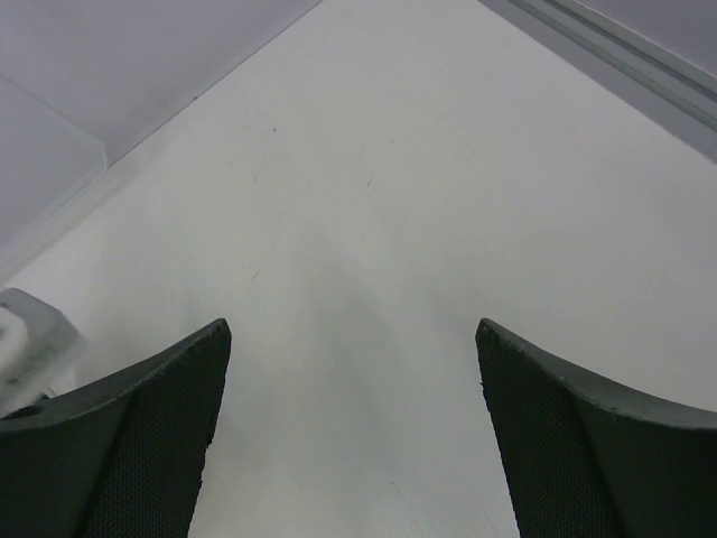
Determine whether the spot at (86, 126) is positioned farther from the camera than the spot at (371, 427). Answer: Yes.
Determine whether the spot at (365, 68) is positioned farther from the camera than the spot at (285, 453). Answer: Yes.
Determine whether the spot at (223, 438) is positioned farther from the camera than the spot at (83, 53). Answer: No.
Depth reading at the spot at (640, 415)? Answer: About 71 mm.
